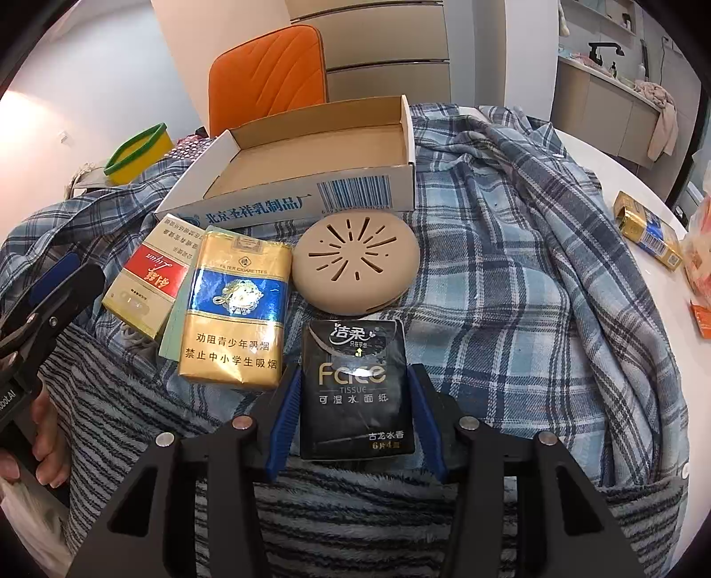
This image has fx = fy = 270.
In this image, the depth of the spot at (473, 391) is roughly 12.0 cm.
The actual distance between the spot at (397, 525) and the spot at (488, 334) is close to 10.3 cm.
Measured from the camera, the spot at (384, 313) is 14.8 cm away.
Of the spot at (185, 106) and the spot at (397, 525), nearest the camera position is the spot at (397, 525).
